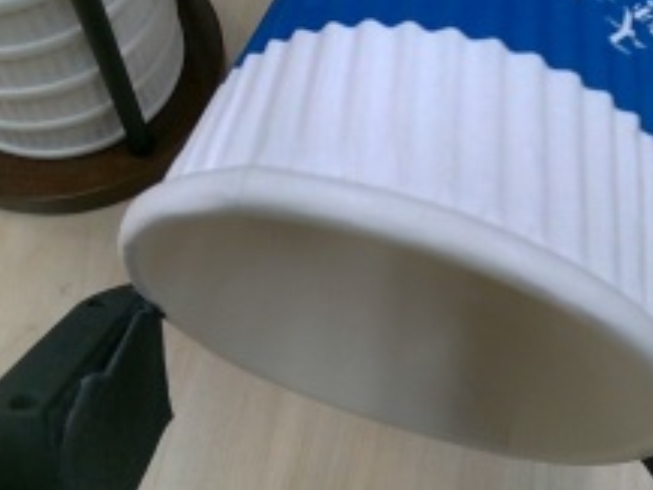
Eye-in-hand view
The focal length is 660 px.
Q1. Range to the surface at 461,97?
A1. around 5.2 cm

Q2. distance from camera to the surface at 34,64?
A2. around 16.5 cm

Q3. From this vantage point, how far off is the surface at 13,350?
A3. around 18.7 cm

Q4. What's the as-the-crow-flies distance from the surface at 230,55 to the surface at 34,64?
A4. around 8.3 cm

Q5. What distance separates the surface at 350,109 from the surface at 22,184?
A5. around 17.2 cm

